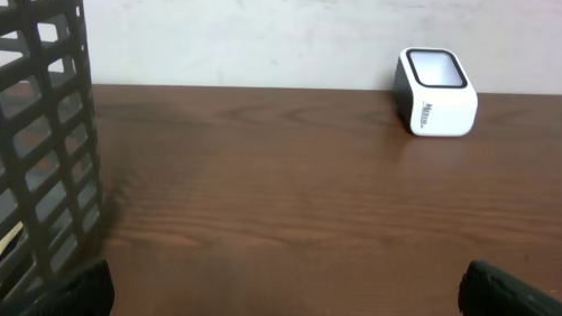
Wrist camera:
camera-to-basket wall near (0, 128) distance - 16 cm.
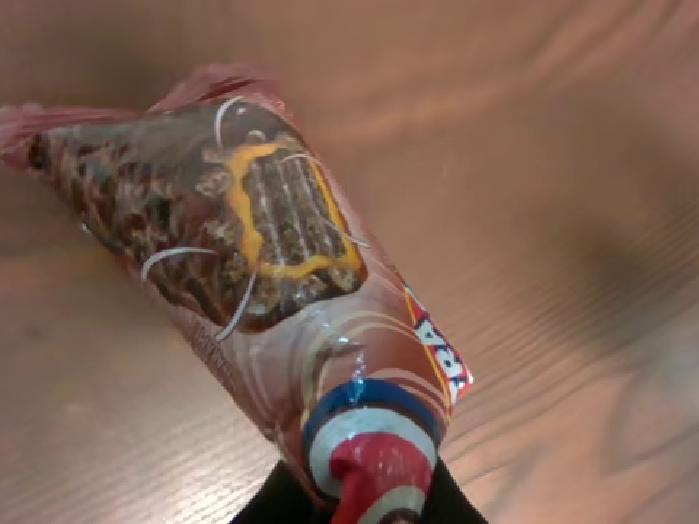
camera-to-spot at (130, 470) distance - 19 cm.
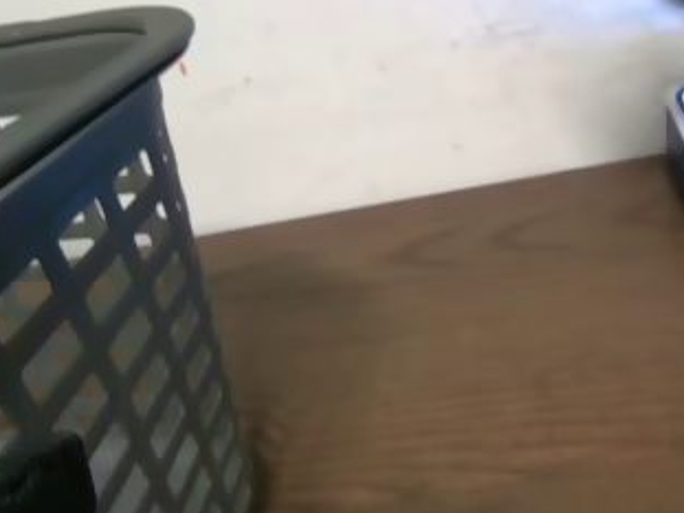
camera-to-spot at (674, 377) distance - 42 cm.
